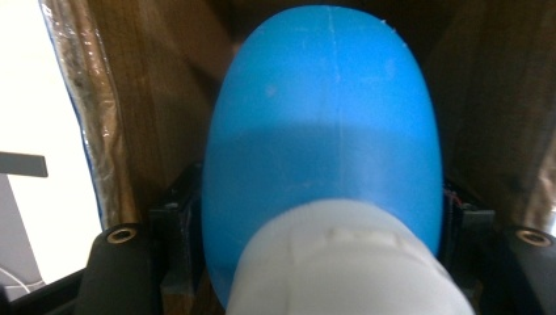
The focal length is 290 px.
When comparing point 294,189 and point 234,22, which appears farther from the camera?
point 234,22

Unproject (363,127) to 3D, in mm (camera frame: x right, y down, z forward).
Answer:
(19, -7, 64)

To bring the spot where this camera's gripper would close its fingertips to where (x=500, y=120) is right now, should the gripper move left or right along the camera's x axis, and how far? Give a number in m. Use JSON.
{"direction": "right", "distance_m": 0.062}

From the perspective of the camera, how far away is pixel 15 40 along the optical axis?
8.23 inches

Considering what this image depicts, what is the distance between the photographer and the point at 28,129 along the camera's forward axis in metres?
0.236

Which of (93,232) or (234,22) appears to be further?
(93,232)

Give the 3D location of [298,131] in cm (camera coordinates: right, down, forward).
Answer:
(0.5, -0.6, 6.4)

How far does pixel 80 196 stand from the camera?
10.24 inches

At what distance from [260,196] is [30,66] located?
0.824 ft

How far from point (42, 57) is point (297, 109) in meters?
0.244

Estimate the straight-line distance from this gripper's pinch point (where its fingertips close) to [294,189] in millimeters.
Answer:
50

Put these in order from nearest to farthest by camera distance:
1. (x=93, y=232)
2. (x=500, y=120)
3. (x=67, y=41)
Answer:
(x=67, y=41) → (x=500, y=120) → (x=93, y=232)

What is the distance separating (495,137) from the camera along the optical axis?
0.277 feet

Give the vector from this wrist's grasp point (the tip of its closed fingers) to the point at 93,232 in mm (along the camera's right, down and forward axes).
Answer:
(-189, 65, 162)

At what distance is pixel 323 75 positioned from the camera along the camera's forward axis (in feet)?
0.215

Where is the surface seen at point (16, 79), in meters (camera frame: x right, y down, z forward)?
(-0.203, -0.061, 0.220)

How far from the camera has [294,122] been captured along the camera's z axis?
0.064m

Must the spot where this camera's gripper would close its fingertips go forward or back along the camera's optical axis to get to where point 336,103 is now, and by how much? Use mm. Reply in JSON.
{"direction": "back", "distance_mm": 49}

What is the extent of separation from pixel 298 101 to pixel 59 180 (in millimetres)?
278

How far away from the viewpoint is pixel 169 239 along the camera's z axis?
0.226 ft

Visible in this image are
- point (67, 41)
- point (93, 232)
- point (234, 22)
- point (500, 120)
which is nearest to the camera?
point (67, 41)

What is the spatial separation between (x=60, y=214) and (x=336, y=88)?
30.7cm

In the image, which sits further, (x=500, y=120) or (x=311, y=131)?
(x=500, y=120)

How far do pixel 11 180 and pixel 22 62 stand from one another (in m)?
0.111

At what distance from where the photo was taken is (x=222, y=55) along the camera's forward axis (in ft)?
0.540

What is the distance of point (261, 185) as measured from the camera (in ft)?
0.215

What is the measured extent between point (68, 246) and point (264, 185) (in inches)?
12.18
